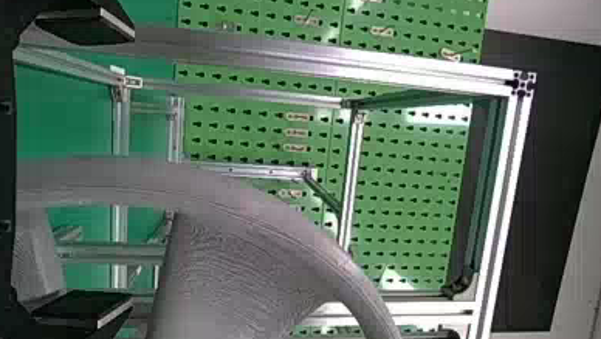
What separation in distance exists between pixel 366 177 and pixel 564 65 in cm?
90.1

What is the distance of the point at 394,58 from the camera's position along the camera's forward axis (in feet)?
0.786

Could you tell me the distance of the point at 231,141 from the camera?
1.054 m

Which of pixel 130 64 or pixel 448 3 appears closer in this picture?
pixel 130 64

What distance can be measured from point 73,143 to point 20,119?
11.3 cm

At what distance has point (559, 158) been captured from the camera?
52.89 inches

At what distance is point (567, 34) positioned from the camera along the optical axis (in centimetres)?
129.5

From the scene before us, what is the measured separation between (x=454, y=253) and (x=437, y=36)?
0.806 meters

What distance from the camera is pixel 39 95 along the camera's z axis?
0.359 m

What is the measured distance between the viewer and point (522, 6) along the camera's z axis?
4.089 ft

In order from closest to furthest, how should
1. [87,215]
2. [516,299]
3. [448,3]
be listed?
[87,215]
[448,3]
[516,299]

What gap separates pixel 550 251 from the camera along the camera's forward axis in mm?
1418

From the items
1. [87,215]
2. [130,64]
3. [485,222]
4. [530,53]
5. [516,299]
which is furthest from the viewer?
[516,299]

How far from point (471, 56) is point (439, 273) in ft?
2.568

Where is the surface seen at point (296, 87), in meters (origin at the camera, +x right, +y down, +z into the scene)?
(-0.012, -0.262, 1.065)

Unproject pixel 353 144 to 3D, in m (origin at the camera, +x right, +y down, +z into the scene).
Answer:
(0.104, -0.048, 0.651)

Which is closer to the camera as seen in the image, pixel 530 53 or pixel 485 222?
pixel 485 222

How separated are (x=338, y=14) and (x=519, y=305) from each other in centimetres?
140.5

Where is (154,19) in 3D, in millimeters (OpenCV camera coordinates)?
(-339, -348, 762)

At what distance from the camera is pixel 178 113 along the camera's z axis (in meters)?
0.985

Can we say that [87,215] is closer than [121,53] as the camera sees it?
No

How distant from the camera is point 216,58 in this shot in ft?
0.725

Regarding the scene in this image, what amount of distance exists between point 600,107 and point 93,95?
5.674ft
